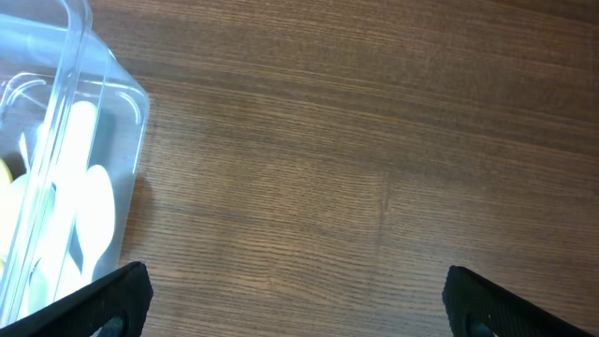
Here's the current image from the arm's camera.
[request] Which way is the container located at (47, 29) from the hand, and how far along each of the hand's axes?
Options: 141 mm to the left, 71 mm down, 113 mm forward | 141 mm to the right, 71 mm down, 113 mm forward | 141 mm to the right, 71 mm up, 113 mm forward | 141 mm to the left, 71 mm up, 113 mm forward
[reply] 141 mm to the left, 71 mm up, 113 mm forward
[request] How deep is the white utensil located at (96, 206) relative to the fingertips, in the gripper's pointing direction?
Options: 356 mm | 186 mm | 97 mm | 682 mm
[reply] 97 mm
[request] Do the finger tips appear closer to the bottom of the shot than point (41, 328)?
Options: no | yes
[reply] no
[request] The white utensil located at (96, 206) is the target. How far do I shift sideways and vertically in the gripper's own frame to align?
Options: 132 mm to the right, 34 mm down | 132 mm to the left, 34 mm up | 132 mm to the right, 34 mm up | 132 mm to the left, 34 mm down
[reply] 132 mm to the left, 34 mm down
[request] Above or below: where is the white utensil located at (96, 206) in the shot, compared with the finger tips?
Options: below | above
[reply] above
